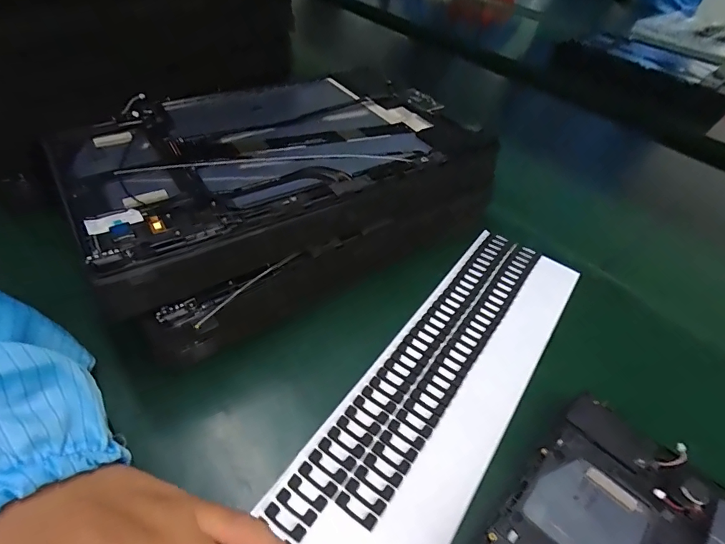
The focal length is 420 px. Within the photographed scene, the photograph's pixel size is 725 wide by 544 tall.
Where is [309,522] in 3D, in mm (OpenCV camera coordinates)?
(-22, 105, 178)

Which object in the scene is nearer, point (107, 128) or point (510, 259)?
point (107, 128)

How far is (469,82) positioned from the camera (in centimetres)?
128.8

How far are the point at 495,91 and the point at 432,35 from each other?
0.844ft

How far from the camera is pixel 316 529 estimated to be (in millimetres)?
177

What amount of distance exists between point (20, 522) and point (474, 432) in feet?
0.597

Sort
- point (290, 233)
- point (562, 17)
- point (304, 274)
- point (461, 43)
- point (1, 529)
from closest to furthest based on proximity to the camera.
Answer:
point (1, 529), point (290, 233), point (304, 274), point (562, 17), point (461, 43)

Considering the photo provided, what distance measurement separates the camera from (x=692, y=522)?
0.573 ft

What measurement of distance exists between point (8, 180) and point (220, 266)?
0.204 m

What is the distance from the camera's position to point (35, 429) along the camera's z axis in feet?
0.503

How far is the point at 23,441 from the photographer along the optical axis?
14.9cm

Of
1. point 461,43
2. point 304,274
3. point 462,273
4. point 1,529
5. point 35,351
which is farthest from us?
point 461,43

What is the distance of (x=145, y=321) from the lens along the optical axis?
0.642 ft

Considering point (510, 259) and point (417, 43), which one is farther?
point (417, 43)

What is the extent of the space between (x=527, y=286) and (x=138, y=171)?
24.8cm

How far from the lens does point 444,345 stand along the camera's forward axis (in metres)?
0.246

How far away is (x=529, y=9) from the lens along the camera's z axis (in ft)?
3.659

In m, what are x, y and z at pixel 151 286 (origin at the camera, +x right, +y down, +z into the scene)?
(-0.091, 0.006, 0.184)

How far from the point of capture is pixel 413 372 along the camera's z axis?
232mm

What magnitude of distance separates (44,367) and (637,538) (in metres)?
0.243

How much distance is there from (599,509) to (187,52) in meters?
0.430

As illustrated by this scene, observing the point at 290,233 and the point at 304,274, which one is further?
the point at 304,274

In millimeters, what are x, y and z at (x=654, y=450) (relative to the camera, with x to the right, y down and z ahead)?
(135, 82, 196)
